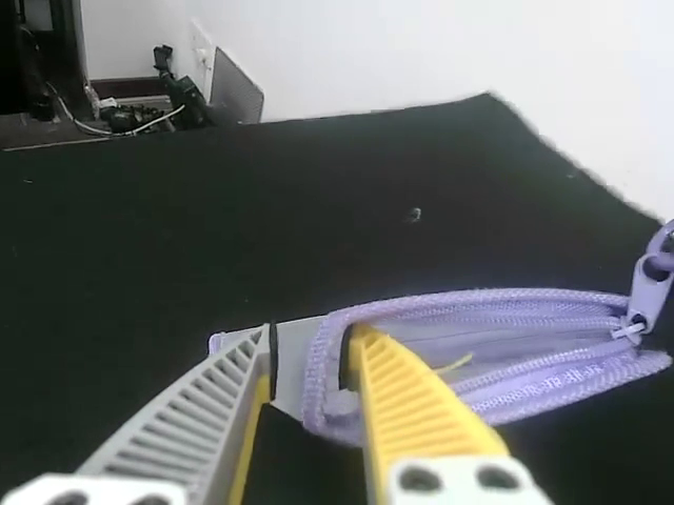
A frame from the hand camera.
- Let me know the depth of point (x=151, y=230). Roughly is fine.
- roughly 0.35 m
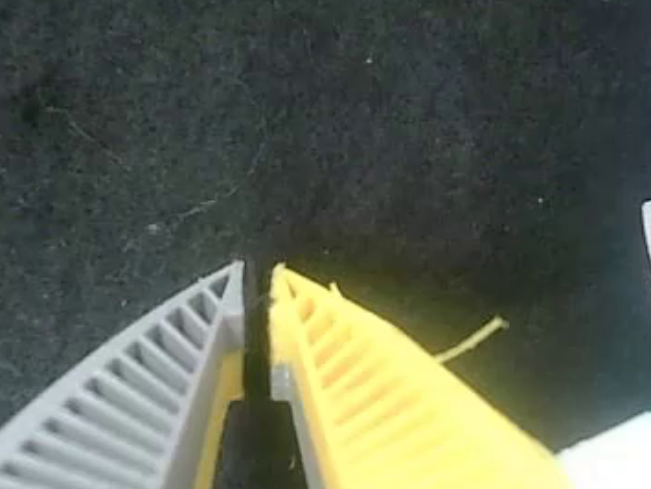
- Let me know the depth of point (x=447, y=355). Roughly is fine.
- roughly 0.14 m
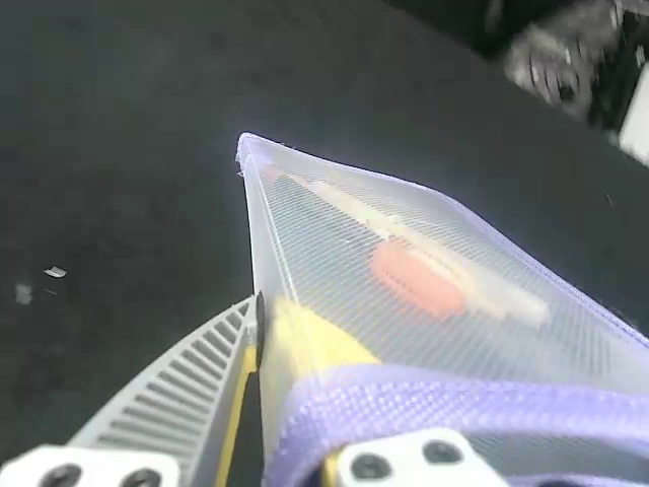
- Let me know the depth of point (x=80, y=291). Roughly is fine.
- roughly 0.26 m
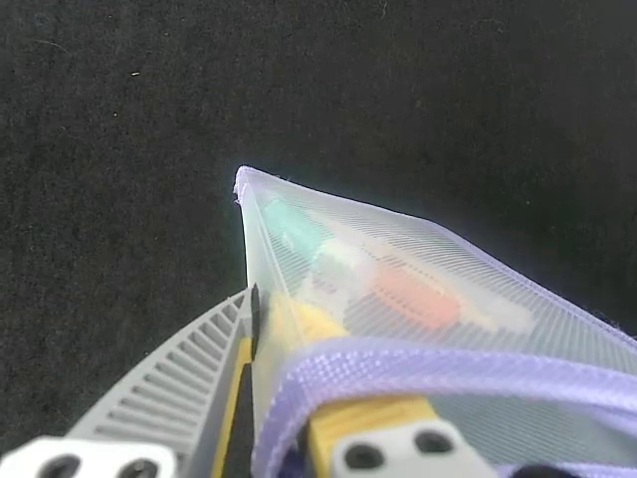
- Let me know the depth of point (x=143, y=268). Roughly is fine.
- roughly 0.27 m
